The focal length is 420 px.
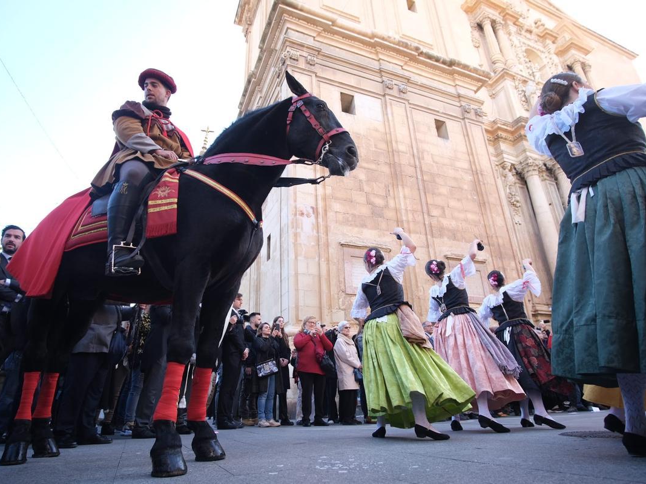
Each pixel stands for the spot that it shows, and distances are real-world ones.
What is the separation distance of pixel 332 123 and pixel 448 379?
2672mm

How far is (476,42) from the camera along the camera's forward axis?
2425 cm

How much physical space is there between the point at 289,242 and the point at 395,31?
37.3ft

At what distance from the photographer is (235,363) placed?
264 inches

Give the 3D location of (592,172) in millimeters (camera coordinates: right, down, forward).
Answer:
(1539, -399, 2343)

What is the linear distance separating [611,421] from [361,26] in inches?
666

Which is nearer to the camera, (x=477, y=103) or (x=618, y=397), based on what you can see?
(x=618, y=397)

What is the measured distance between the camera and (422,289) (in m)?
12.4

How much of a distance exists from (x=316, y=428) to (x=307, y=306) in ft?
14.9

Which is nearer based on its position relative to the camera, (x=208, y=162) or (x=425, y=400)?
(x=208, y=162)

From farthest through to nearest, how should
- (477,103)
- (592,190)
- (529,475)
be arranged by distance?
1. (477,103)
2. (592,190)
3. (529,475)

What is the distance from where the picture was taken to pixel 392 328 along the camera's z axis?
4.32m

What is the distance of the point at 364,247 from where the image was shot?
12206mm

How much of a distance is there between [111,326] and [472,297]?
10.8 meters

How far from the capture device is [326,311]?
11.0 metres

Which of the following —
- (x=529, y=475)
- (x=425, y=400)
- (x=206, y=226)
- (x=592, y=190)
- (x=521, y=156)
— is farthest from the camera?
(x=521, y=156)

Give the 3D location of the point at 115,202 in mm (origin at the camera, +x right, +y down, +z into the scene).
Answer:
(-1487, -279, 3002)

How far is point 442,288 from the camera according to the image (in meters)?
5.69

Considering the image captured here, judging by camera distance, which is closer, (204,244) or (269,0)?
(204,244)

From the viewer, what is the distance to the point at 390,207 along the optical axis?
13.3 m

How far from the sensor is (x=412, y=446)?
10.1 feet

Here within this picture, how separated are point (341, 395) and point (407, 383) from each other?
4.23m

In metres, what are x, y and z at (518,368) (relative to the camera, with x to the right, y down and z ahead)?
(2.24, 1.45, 4.71)
